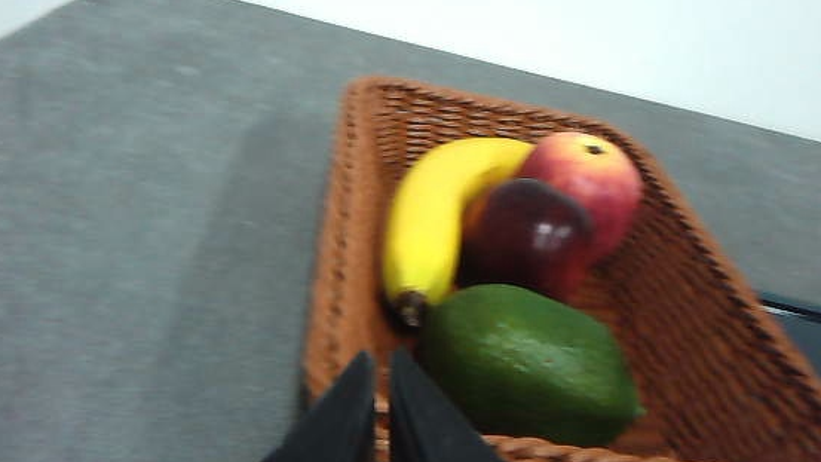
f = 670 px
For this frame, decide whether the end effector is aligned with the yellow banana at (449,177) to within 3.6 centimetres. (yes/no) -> No.
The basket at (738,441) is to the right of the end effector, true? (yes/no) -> Yes.
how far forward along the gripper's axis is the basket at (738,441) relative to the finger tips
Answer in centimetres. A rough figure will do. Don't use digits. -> Eleven centimetres.
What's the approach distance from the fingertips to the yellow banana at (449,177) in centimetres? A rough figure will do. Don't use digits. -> Twenty-four centimetres.
